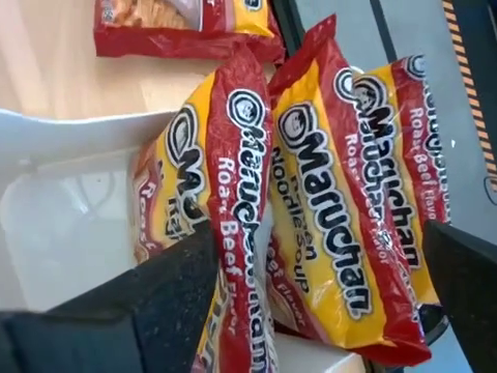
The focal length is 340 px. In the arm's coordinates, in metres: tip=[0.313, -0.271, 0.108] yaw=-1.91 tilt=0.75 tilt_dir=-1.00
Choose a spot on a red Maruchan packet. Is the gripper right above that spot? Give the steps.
Red Maruchan packet: at (341, 290)
Going straight down, the gripper lands at: (210, 251)
Gap right in the image ≈ 0.026 m
Gap up in the image ≈ -0.017 m
Image right, in the arm's axes = (cos(yaw), sin(yaw)) = (cos(-1.91), sin(-1.91)) = (-0.333, -0.943)
Image up, in the arm's axes = (-sin(yaw), cos(yaw)) = (0.943, -0.333)
Move = gap right × image right + gap up × image up = 0.026 × (-0.333, -0.943) + (-0.017) × (0.943, -0.333) = (-0.025, -0.019) m
Target = tip + move = (0.313, -0.271) + (-0.025, -0.019) = (0.288, -0.290) m
Length of the move = √((-0.025)² + (-0.019)²) = 0.031 m
Lined up (within 0.02 m)? 0.031 ≥ 0.02, so no
